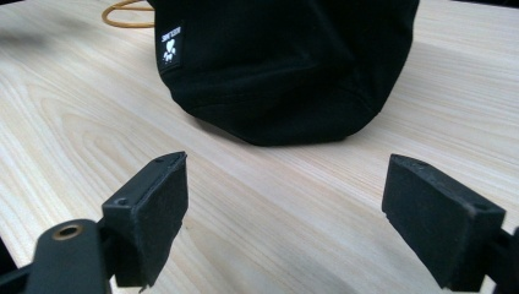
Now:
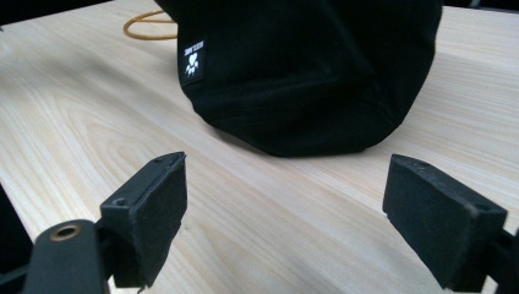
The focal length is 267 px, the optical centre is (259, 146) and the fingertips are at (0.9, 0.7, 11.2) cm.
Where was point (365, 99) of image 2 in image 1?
[344, 87]
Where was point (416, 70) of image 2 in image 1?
[395, 57]
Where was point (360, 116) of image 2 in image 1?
[339, 104]
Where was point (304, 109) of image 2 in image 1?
[283, 97]
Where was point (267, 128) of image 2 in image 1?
[246, 116]
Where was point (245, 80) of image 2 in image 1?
[223, 66]
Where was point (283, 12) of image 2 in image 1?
out of view
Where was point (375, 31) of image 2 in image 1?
[353, 16]
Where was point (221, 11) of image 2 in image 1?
out of view
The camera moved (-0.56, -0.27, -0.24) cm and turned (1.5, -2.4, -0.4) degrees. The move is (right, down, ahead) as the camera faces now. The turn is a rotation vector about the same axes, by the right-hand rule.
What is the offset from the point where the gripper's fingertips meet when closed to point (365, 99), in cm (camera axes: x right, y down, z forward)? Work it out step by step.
Same point in image 1: (344, 87)
Lens distortion: small
With the camera's turn undone = (344, 87) rotated by (-1.5, 2.4, 0.4) degrees = (356, 94)
Shift in x = 356 - 365 = -9 px, too small to triangulate
Estimated depth ≈ 16.2 cm
Right of the camera = (x - centre x) × depth / focal length = (365 - 259) × 16.2 / 267 = 6.4 cm
Down from the camera = (y - centre y) × depth / focal length = (99 - 146) × 16.2 / 267 = -2.9 cm
From the fingertips = (right, down, depth) - fingertips = (6.4, -2.9, 16.2) - (0.9, 0.7, 11.2) = (5.5, -3.6, 5.0) cm
Between the fingers? no
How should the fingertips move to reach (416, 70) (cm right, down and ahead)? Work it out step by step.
Same point in image 1: (395, 57)
Lens distortion: small
With the camera's turn undone = (395, 57) rotated by (-1.5, 2.4, 0.4) degrees = (409, 64)
Shift in x = 409 - 416 = -7 px, too small to triangulate
Estimated depth ≈ 15.1 cm
Right of the camera ≈ 9.0 cm
Down from the camera ≈ -4.4 cm
From the fingertips = (right, down, depth) - fingertips = (9.0, -4.4, 15.1) - (0.9, 0.7, 11.2) = (8.1, -5.1, 3.9) cm
Between the fingers? no
